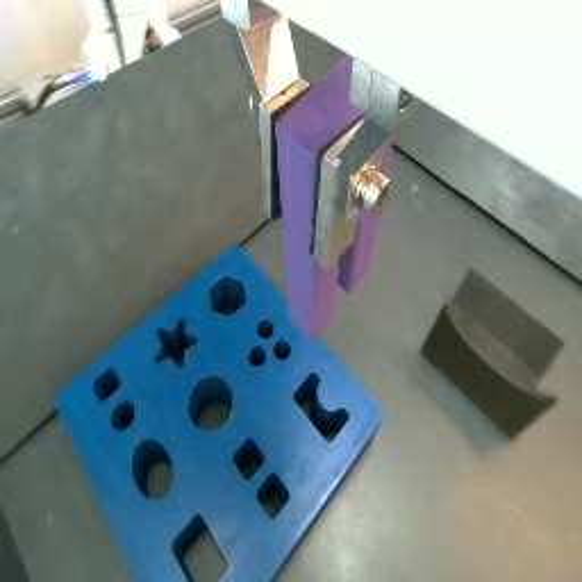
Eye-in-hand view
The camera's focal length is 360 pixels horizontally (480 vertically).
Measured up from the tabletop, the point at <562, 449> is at 0.0 inches.
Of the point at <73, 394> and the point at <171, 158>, the point at <171, 158> is higher.
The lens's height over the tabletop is 14.9 inches.
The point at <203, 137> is 4.1 inches above the tabletop.
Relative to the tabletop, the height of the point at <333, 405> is 2.0 inches.
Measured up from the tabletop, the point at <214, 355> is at 2.0 inches.
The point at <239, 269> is 2.0 inches above the tabletop.
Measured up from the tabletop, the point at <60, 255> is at 3.8 inches.
